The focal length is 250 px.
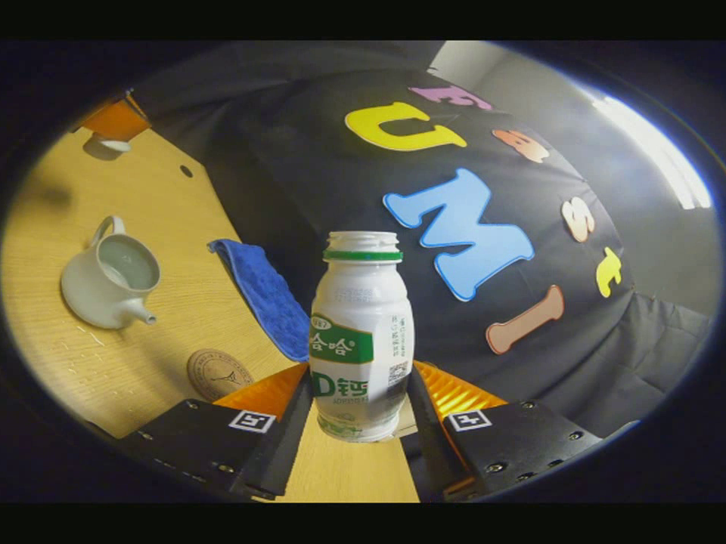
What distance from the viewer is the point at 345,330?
0.367 feet

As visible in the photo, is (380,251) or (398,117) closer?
(380,251)

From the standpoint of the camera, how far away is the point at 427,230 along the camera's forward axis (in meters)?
0.60

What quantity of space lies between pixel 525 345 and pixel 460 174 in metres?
0.57

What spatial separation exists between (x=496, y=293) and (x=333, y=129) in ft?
2.36

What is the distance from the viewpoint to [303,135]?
2.154 feet

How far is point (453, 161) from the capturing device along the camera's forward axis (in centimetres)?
63.5

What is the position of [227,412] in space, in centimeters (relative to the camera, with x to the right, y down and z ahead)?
(-5.1, 5.9, 6.9)

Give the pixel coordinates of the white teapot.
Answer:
[108,283]

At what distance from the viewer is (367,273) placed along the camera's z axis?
11.4 cm

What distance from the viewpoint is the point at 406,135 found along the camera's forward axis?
658 millimetres

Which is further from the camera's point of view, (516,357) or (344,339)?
(516,357)

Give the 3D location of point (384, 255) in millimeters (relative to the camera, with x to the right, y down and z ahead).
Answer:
(10, -9, 114)

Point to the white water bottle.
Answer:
(361,332)

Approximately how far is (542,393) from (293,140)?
1174mm

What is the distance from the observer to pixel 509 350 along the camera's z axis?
55.3cm

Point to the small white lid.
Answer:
[110,145]

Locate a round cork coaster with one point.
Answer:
(219, 372)

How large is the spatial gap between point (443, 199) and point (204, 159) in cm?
73.5

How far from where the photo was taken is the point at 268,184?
2.170ft
